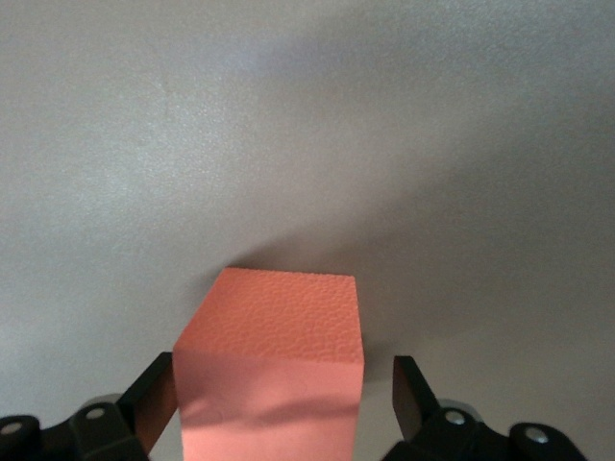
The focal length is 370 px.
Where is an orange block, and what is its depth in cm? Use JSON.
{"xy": [267, 354], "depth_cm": 11.5}
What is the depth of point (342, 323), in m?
0.133
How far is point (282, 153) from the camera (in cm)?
15.3
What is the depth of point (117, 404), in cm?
11.4
